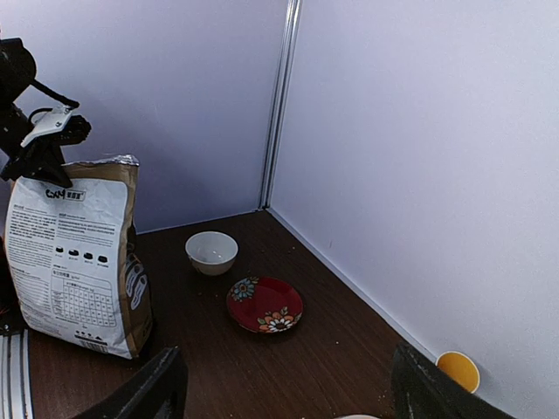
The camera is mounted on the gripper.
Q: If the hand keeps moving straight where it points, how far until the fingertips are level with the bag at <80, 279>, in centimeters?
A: Roughly 21.6 centimeters.
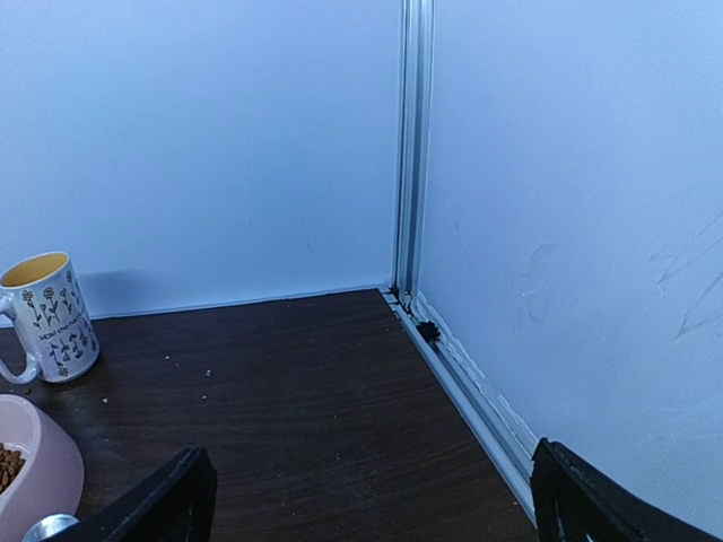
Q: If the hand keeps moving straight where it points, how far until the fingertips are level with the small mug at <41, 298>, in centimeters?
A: Roughly 17.0 centimeters.
